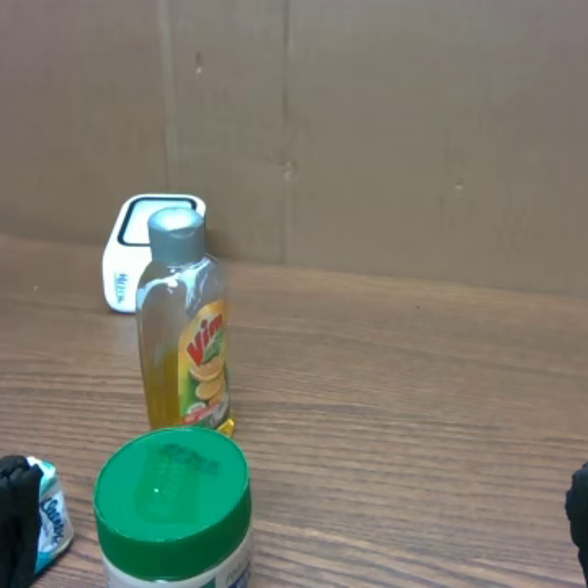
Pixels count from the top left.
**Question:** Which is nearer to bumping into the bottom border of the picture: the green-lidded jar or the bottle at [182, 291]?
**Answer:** the green-lidded jar

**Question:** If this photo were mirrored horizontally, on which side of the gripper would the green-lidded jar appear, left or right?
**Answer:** right

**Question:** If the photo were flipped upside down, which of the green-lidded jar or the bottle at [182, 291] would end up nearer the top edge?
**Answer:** the green-lidded jar

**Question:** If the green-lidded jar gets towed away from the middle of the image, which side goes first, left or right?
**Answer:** left

